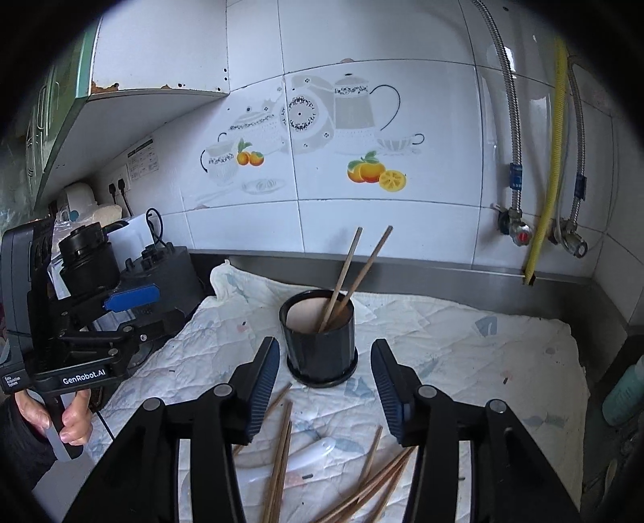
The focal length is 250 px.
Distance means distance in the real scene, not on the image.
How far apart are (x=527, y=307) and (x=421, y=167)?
0.332 metres

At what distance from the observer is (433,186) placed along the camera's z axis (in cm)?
35.3

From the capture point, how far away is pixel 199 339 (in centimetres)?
44.2

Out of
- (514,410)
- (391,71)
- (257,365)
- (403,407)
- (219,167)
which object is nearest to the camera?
(403,407)

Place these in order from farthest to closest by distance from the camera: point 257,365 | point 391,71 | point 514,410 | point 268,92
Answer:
point 268,92 > point 391,71 > point 514,410 > point 257,365

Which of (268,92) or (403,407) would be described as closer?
(403,407)

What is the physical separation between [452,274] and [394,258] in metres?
0.110

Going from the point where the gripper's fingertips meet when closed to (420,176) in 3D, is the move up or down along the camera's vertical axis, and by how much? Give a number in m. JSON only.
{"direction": "up", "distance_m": 0.200}

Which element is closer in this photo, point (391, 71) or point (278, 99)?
point (391, 71)

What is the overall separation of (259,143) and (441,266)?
400mm

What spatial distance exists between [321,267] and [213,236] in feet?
0.951

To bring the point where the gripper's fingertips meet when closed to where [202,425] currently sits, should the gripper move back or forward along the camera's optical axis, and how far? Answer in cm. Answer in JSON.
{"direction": "back", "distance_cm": 7.3}

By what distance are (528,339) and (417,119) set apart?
1.382ft

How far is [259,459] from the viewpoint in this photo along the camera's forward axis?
0.239 m

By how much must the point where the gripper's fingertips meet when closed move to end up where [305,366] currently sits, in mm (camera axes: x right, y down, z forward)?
(-26, 87, 200)

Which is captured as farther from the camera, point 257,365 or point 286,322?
point 286,322

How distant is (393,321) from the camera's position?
43.6 centimetres

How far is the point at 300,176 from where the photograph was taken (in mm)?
417

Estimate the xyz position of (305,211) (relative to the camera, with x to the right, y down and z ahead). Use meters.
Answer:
(-0.034, -0.124, 0.450)

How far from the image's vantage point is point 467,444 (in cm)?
21.9

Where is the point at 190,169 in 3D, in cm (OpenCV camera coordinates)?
(-31.1, -25.3, 47.8)

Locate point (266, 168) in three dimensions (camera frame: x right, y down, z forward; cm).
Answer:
(-10.8, -20.7, 42.8)

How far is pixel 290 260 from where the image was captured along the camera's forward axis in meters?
0.484

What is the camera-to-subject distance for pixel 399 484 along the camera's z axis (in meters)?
0.195

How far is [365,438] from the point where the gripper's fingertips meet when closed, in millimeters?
214

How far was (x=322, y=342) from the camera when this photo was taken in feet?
0.977

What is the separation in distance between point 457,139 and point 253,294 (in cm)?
50.3
